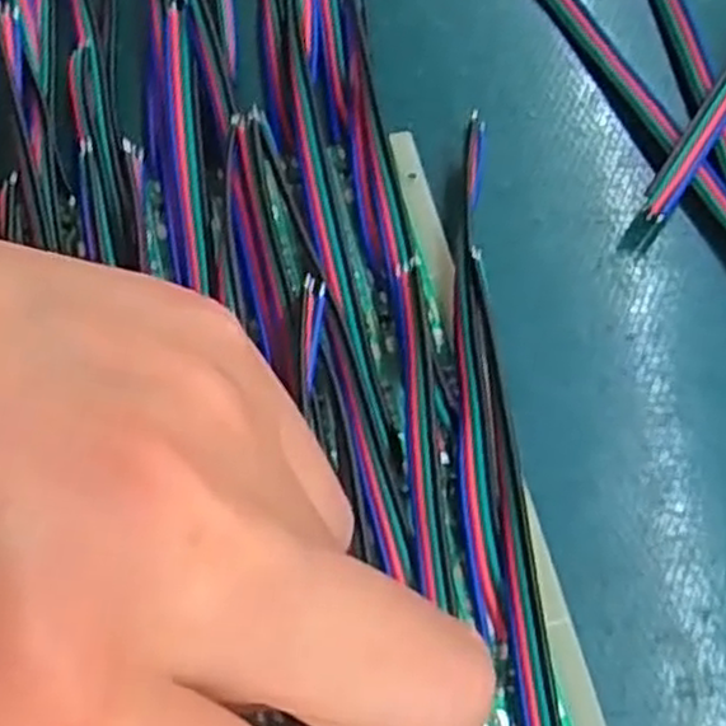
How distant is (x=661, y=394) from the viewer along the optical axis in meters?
0.165

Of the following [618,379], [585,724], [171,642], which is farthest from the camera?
[618,379]

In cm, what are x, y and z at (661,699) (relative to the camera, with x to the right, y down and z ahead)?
(4.7, 5.3, 14.6)

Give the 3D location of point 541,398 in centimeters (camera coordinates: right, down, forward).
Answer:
(3.2, 0.6, 16.4)

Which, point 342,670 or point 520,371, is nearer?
point 342,670

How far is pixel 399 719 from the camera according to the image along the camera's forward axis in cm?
10.5

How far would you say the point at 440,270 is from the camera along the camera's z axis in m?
0.174

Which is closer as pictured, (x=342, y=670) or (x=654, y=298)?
(x=342, y=670)

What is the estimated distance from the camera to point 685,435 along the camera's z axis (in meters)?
0.163

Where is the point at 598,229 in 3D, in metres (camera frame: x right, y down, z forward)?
(0.045, -0.026, 0.177)

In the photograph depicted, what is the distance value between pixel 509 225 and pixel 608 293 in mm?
23

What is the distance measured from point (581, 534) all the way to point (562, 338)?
0.116 ft

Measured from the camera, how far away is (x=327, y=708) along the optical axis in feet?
0.339

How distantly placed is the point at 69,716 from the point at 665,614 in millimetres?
103

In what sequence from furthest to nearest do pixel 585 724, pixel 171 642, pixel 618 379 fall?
pixel 618 379
pixel 585 724
pixel 171 642

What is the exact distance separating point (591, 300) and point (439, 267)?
0.029 meters

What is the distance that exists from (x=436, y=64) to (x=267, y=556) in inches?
5.11

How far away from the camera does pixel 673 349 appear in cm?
16.8

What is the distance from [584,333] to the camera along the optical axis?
0.168 meters

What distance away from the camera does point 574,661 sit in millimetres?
147

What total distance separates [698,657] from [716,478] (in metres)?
0.030

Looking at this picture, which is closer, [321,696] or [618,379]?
[321,696]

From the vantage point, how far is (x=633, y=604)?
0.151 meters
